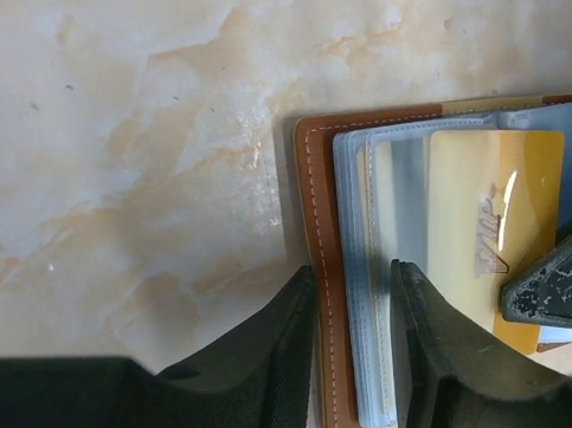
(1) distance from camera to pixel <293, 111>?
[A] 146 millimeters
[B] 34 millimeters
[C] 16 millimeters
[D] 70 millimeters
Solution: A
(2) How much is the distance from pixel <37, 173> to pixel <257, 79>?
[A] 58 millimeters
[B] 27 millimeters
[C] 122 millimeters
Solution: A
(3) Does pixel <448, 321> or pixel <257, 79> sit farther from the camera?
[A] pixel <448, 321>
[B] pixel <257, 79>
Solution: B
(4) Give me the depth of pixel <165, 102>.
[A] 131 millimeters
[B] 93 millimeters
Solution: A
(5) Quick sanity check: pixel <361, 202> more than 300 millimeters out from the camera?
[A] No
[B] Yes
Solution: A
